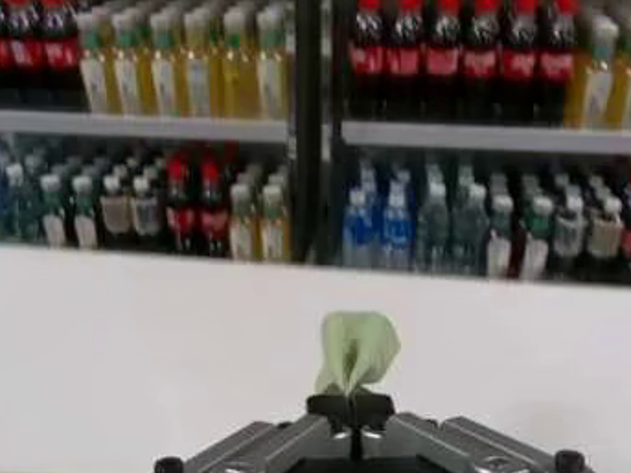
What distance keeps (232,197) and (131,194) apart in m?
0.23

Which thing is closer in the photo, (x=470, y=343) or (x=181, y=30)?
(x=470, y=343)

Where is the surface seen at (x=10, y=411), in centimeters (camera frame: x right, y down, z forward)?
(-19.5, 11.2, 38.9)

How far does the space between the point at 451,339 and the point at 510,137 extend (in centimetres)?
81.3

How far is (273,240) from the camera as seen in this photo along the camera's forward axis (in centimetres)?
134.9

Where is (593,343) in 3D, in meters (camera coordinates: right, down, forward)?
(0.209, 0.080, 0.448)

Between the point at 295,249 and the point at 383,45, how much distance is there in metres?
0.46

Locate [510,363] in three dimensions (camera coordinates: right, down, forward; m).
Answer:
(0.140, 0.091, 0.428)

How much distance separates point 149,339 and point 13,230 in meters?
1.14

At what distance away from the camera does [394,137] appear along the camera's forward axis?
120.1 centimetres

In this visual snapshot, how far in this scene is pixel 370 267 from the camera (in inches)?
52.30

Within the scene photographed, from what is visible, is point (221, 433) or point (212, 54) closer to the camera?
point (221, 433)

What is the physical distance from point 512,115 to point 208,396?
0.98 m

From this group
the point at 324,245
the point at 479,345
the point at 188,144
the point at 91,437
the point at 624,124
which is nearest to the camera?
the point at 91,437

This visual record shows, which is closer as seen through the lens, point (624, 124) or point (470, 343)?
point (470, 343)

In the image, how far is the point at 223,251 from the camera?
4.579ft

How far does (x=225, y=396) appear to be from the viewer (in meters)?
0.40

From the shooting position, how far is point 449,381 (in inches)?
16.17

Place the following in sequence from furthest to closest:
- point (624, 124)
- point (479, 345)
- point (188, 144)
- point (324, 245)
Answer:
point (188, 144)
point (324, 245)
point (624, 124)
point (479, 345)

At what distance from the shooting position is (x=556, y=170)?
1387 millimetres

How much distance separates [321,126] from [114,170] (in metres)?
0.54

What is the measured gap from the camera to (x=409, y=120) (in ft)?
3.96

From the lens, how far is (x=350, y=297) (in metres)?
0.51
